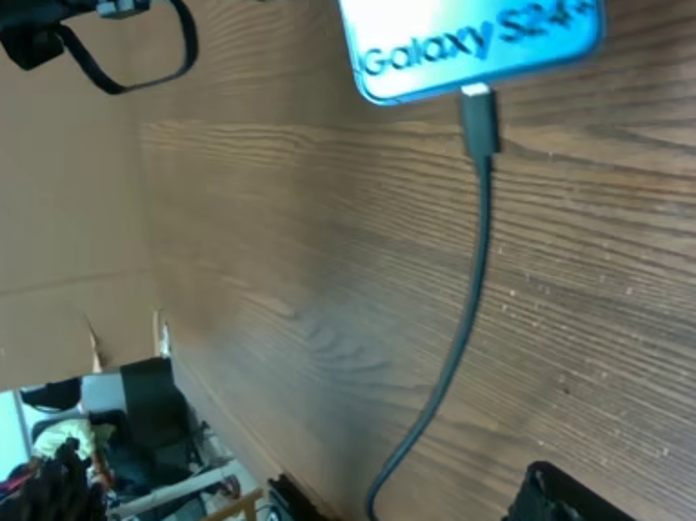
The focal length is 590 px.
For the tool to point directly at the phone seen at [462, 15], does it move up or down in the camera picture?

Shift up, then it points at the phone seen at [462, 15].

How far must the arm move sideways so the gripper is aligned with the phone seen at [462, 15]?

Close to 4.3 cm right.

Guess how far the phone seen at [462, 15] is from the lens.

17.8 cm from the camera.

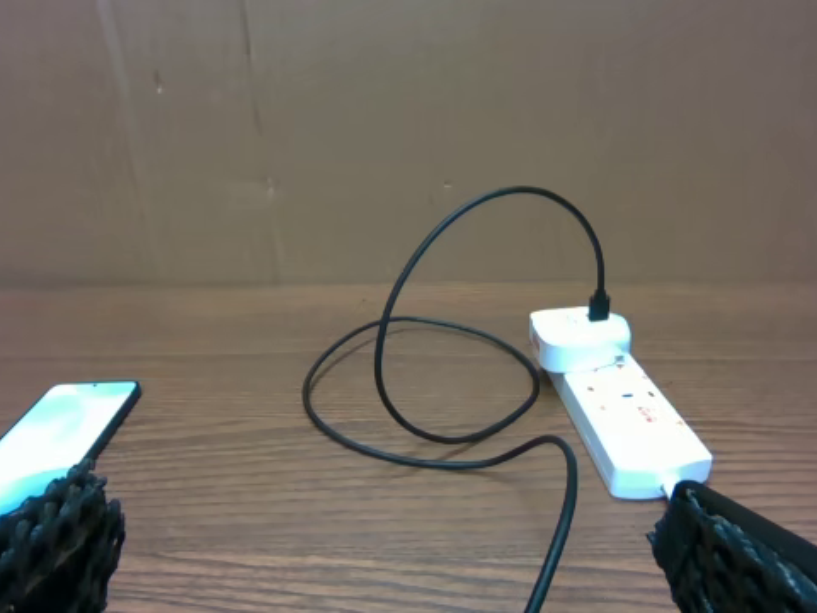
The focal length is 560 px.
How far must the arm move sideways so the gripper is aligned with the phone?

Close to 24.5 cm left.

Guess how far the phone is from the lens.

40.1 cm from the camera.

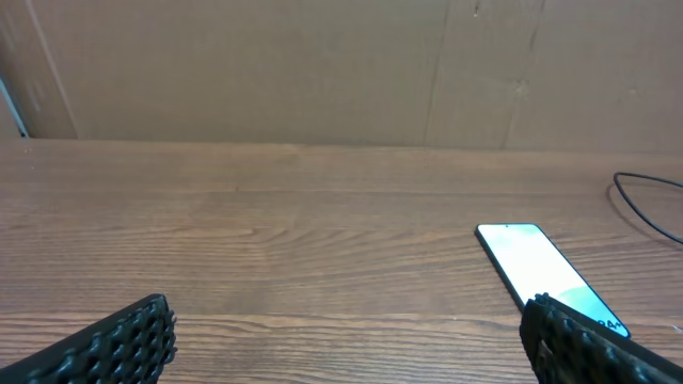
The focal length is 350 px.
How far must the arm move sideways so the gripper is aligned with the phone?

Close to 19.2 cm right.

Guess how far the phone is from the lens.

34.3 cm from the camera.

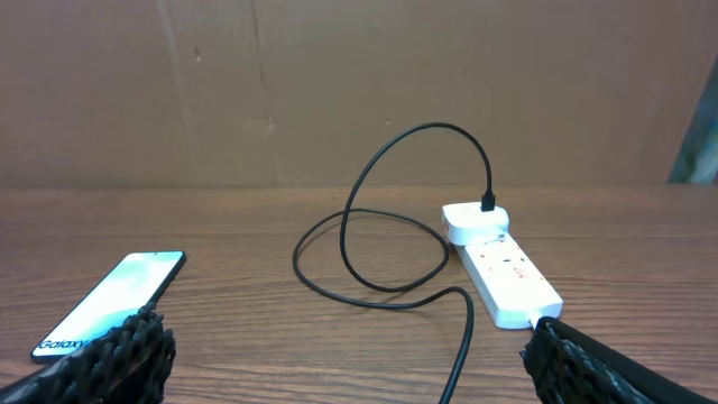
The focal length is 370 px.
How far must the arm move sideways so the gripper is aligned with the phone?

Close to 24.7 cm left.

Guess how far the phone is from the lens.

39.7 cm from the camera.

